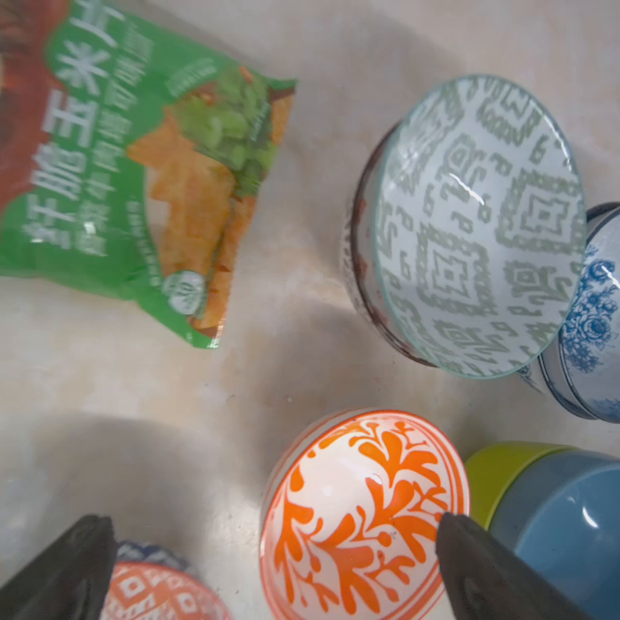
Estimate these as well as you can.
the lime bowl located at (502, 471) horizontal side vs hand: right
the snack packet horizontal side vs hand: left
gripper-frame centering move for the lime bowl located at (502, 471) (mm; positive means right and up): 143, -79
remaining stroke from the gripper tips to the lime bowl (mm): 85
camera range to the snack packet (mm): 133
